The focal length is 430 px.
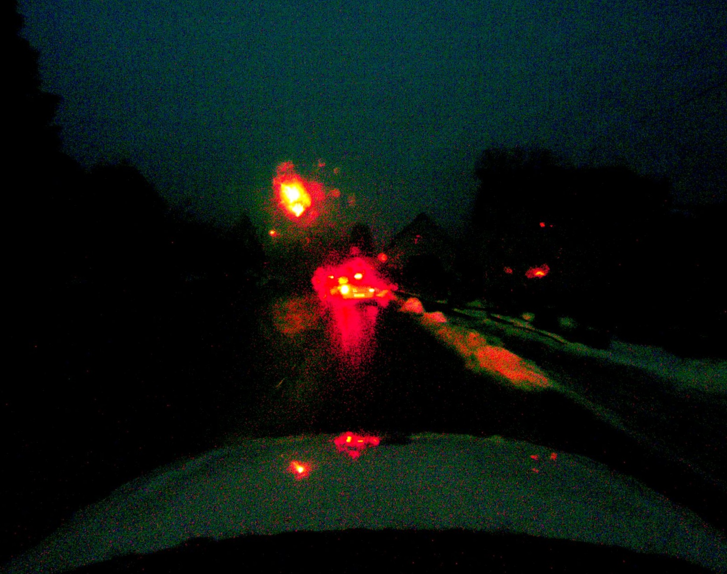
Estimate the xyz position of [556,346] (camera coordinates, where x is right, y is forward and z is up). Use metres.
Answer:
(3.81, 8.41, -1.16)

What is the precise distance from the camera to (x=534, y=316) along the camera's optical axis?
10.7 meters

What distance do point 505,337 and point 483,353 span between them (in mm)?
3448

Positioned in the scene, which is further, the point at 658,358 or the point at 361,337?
the point at 361,337

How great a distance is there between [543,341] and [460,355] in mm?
2325

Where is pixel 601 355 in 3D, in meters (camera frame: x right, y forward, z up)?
(4.10, 7.34, -1.16)

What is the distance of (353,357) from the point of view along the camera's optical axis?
25.8 feet

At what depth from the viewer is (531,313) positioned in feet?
37.9

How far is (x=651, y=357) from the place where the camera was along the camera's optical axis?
25.0 feet

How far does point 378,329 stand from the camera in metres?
11.5

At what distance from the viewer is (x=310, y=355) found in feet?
26.0

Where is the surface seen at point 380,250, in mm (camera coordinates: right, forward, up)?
(1627, 39720, 3314)

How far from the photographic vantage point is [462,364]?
23.7 feet

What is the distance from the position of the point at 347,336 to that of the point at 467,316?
599cm

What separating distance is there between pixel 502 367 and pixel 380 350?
2.87 m

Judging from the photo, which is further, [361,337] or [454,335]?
[361,337]

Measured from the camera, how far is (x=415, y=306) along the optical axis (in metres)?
17.0

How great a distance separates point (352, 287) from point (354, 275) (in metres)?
0.67

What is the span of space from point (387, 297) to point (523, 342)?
1513 cm

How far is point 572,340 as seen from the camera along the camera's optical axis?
28.1 ft
